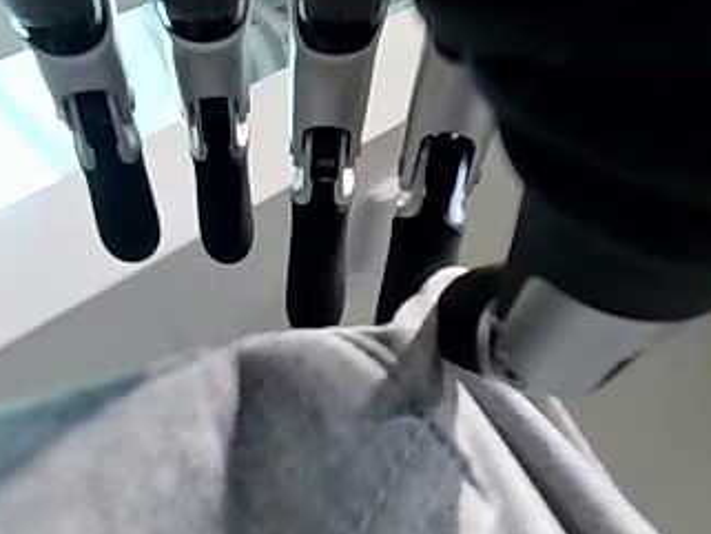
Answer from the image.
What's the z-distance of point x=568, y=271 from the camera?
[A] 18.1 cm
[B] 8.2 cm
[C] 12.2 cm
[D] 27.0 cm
B
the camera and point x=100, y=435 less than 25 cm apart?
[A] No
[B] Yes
B
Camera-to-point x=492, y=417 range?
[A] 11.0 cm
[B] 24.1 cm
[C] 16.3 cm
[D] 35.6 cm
A
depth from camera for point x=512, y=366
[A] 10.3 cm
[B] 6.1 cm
A
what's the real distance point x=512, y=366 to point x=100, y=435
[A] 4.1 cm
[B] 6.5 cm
B
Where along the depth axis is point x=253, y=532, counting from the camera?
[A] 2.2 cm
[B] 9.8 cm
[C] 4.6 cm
B
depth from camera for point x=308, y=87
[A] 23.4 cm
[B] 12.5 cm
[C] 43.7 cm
B
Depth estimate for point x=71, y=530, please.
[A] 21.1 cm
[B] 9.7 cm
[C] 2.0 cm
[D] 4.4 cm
B
